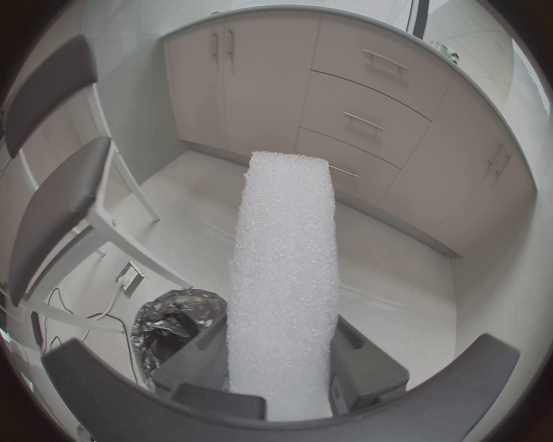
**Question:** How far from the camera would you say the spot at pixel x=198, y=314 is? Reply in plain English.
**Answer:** From the viewpoint of this photo, the spot at pixel x=198, y=314 is 20.6 cm away.

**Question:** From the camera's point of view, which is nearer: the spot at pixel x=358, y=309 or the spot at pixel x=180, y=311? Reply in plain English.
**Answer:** Comparing the spot at pixel x=358, y=309 with the spot at pixel x=180, y=311, the nearer to the camera is the spot at pixel x=180, y=311.

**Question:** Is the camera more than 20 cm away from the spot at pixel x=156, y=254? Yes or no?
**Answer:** yes

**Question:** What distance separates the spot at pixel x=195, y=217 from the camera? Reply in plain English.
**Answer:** The camera sees the spot at pixel x=195, y=217 at a depth of 62.2 cm.

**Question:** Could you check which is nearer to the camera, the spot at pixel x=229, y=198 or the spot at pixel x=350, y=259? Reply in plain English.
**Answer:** In the comparison between the spot at pixel x=229, y=198 and the spot at pixel x=350, y=259, the closer to the camera is the spot at pixel x=350, y=259.

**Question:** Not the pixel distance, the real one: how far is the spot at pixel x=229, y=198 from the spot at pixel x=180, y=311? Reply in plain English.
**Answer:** The spot at pixel x=229, y=198 and the spot at pixel x=180, y=311 are 57.5 cm apart.

